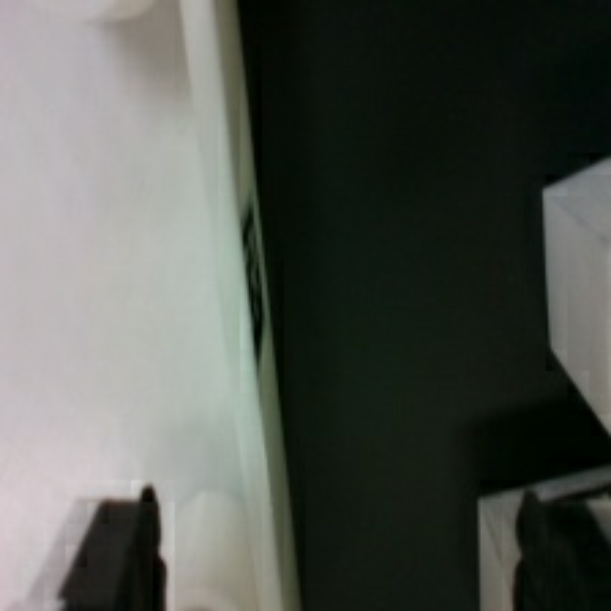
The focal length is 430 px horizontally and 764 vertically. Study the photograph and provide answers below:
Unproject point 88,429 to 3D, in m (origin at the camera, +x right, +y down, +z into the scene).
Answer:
(-0.065, 0.021, 0.128)

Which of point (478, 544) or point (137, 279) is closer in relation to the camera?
point (137, 279)

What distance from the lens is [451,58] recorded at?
109 mm

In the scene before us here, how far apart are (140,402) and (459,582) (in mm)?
109

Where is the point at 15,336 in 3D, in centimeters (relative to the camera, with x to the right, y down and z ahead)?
(-8.2, 0.6, 12.1)

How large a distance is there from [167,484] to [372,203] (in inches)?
3.03

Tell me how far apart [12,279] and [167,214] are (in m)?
0.044

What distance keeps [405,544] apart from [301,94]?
89mm

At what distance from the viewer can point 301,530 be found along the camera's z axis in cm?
14.0

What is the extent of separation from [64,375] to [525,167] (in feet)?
0.434

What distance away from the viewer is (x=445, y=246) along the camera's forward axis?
0.120 meters

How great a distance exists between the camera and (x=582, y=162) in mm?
116

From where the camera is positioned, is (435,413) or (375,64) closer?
(375,64)

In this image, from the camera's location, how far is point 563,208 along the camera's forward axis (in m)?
0.112

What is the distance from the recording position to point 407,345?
4.99 inches

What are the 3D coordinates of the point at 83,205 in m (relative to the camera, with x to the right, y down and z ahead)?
(-0.059, -0.014, 0.114)

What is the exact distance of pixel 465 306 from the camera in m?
0.125

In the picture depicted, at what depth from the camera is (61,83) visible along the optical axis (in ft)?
0.350

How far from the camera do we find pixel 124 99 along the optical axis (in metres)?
0.108

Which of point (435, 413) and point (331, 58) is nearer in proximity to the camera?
point (331, 58)

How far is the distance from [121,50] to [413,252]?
0.265 ft
